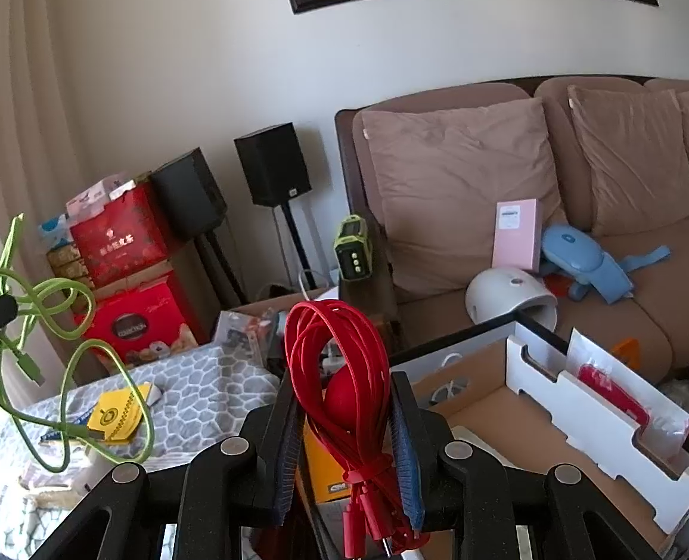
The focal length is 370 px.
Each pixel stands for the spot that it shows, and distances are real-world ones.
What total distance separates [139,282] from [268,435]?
943mm

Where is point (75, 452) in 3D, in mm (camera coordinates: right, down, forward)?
(-345, 221, 339)

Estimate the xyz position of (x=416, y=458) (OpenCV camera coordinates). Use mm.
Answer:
(16, 40, 74)

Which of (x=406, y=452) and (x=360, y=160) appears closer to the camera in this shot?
(x=406, y=452)

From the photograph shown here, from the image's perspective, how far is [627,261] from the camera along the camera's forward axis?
739mm

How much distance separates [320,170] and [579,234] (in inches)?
32.53

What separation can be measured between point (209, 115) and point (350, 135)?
0.49 metres

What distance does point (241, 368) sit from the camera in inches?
21.14

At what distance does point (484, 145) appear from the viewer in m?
0.89

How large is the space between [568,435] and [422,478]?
0.28 metres

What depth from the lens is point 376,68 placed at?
1063 mm

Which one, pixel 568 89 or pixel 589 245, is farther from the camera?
pixel 568 89

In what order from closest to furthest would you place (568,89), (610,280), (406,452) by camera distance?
(406,452) → (610,280) → (568,89)

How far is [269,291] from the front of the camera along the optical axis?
126.0 centimetres

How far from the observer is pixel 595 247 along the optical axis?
0.69 metres

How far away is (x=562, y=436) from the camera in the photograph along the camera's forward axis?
266 mm

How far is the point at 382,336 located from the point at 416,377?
177 millimetres

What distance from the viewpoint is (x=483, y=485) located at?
0.200 feet

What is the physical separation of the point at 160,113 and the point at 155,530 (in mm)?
1338

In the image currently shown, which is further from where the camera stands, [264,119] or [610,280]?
[264,119]

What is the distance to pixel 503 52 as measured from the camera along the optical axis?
103.0 centimetres

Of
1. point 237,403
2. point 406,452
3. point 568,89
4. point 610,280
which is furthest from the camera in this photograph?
point 568,89

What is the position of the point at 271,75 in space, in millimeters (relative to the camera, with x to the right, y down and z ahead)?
(-240, -671, 1057)
